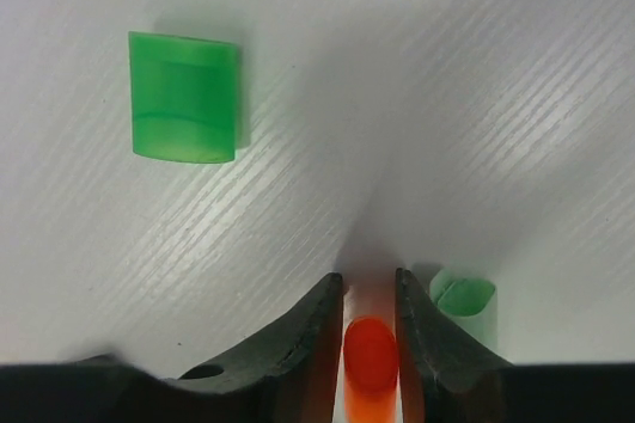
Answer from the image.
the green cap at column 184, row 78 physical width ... 1.0 inches
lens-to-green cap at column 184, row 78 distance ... 4.6 inches
